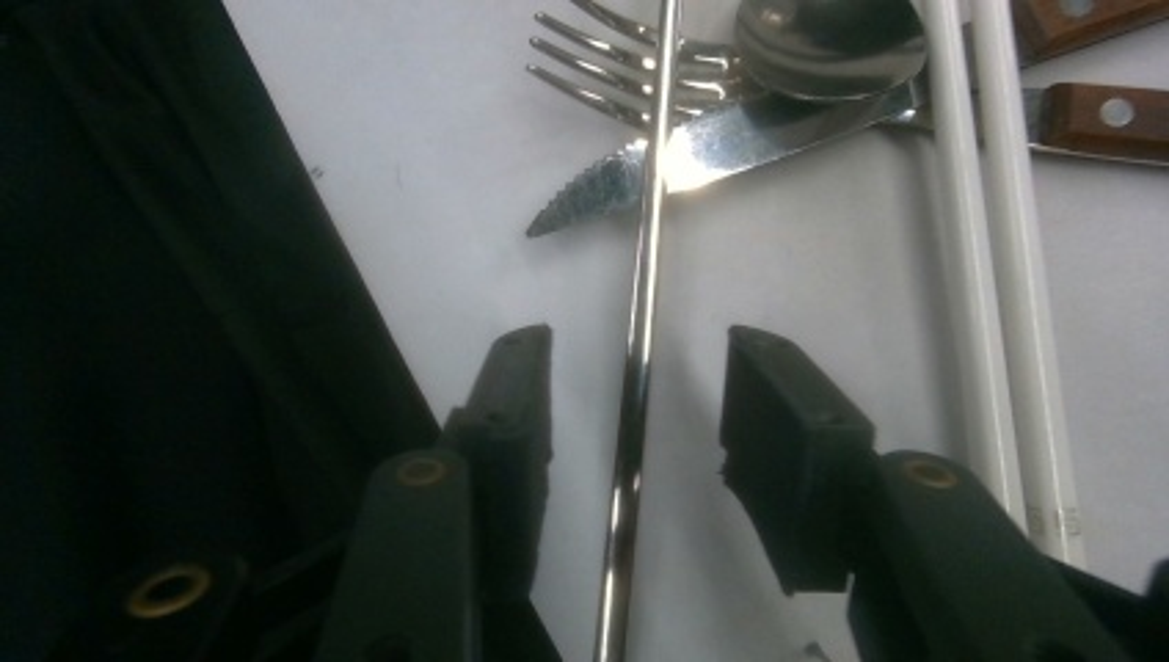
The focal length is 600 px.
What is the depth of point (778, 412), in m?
0.078
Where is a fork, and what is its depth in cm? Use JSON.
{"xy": [715, 84], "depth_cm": 12.9}
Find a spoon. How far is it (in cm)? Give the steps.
Position in the image: (831, 48)
Edges: (743, 51), (924, 51)
Apparent size = 924 − 743 = 181 px
Actual size ≈ 3.3 cm
Depth = focal length × actual size ÷ apparent size = 600 × 3.3 ÷ 181 = 10.9 cm
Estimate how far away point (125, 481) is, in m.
0.165
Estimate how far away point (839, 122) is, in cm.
12.1
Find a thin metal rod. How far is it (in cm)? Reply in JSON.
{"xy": [635, 390], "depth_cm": 12.5}
